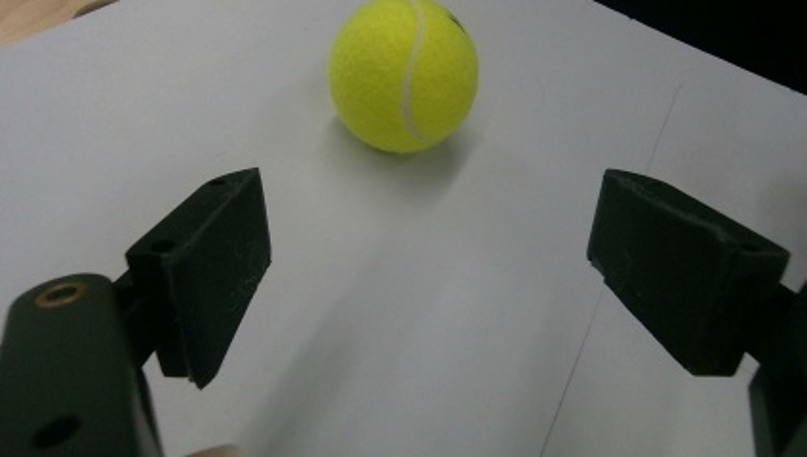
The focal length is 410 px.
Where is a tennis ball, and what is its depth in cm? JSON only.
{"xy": [404, 65], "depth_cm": 15.7}
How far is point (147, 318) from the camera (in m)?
0.071
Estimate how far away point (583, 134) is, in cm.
23.9
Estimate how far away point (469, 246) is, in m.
0.183
